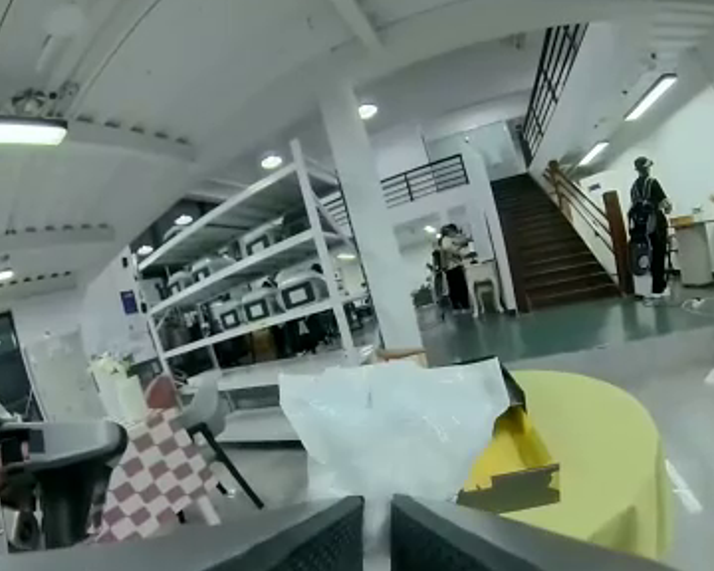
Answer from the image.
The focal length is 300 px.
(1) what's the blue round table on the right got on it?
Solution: the round table is yellow, not blue
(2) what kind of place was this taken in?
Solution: a large indoor workspace with white walls
(3) depth from camera for point x=213, y=500
Solution: 1.66 metres, roughly.
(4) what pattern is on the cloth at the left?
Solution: It has a checkered pattern in pinkish-red and white.
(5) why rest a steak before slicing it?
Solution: so it keeps more of its juices
